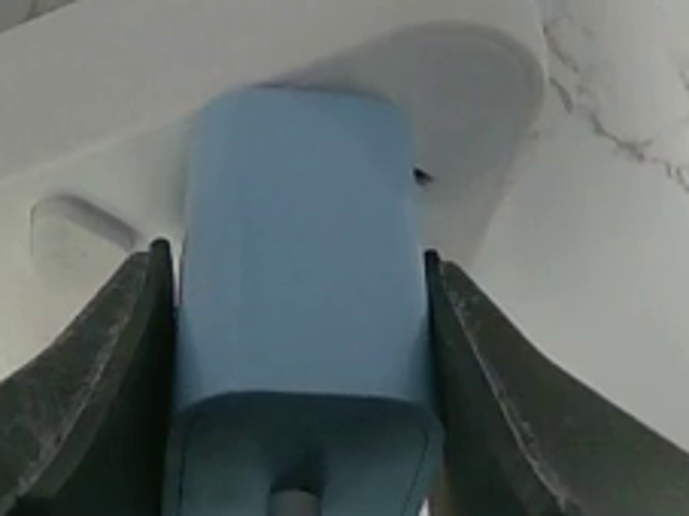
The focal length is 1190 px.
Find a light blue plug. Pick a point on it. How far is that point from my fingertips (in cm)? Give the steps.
Where the fingertips would meet: at (298, 290), depth ≈ 14.9 cm
Light blue plug: at (302, 302), depth ≈ 12.3 cm
Ahead = object depth − fingertip depth = 12.3 − 14.9 = -2.6 cm
Right of the fingertips ≈ 0.1 cm
Down from the fingertips ≈ -0.2 cm
Total distance = √(ahead² + right² + down²) = √((-2.6)² + 0.1² + (-0.2)²) = 2.6 cm
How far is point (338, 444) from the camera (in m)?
0.120
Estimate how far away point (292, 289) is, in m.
0.125
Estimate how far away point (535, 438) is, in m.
0.089
